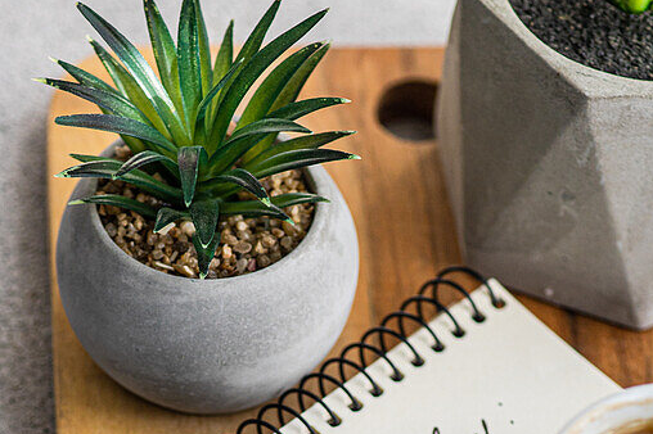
Question: I want to know how far pixel column 241, row 289 is from the camera. (in mm)
Answer: 506 mm.

Question: I want to know how far the faceted concrete pot at column 618, row 150 is from the camera. (in mm)
Answer: 524 mm.

Question: I want to know how far the green succulent plant at column 199, row 118 is from the camera. (in mm)
Answer: 511 mm.

Question: I want to know how far pixel column 152, row 365 is from the camera. (in mm)
Answer: 519 mm.

